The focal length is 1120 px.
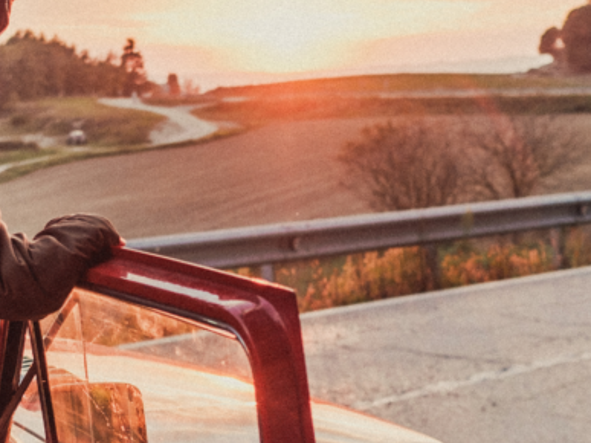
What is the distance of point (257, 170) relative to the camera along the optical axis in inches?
1287

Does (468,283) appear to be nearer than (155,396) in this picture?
No

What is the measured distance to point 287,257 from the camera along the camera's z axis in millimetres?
9946

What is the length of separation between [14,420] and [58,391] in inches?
13.4

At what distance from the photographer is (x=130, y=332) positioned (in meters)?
1.55

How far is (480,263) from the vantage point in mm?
11596

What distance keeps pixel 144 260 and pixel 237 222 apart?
21.4 metres

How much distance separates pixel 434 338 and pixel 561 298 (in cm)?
217

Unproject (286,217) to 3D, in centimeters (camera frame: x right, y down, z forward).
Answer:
(-21, -8, 2364)

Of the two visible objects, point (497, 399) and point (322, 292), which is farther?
point (322, 292)

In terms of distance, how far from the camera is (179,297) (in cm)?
138

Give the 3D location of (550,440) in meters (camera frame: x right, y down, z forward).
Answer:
(1.32, 1.15, 6.00)

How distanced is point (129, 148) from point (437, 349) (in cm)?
2823

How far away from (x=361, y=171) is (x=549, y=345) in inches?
372

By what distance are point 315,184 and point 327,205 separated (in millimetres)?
4070

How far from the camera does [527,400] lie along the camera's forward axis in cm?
673

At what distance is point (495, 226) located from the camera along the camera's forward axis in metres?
11.9

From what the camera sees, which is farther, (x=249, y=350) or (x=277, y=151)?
(x=277, y=151)

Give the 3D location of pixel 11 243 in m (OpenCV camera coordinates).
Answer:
(-0.38, 0.03, 1.48)

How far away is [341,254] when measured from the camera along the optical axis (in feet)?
34.3

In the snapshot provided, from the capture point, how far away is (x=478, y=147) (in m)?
20.0

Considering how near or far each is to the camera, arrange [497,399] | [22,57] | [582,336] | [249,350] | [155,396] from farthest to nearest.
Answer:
[22,57] → [582,336] → [497,399] → [155,396] → [249,350]

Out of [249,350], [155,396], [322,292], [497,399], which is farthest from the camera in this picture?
[322,292]
